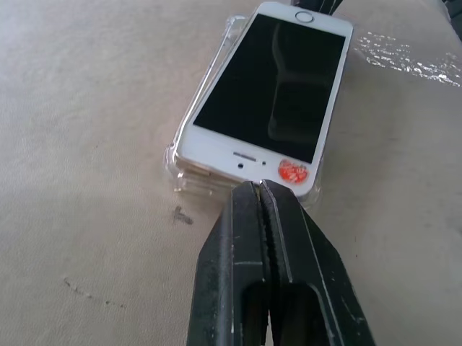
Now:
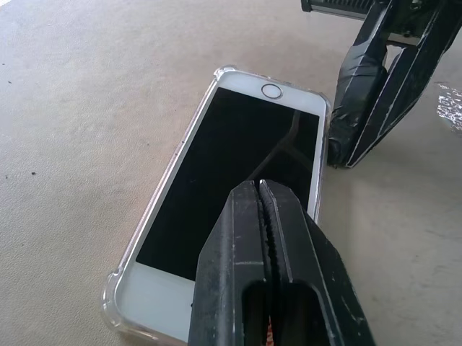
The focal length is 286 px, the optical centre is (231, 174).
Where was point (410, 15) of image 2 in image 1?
out of view
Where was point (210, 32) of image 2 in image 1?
out of view
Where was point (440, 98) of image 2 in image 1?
hidden
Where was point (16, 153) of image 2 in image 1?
out of view
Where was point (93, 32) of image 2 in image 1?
out of view
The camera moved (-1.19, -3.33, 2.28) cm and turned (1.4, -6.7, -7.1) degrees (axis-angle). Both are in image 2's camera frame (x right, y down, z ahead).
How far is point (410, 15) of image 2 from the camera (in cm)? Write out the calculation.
Same point in image 1: out of view, so can't triangulate
Estimated depth ≈ 10.9 cm
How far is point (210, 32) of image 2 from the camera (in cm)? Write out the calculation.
Same point in image 1: out of view, so can't triangulate
Estimated depth ≈ 17.2 cm
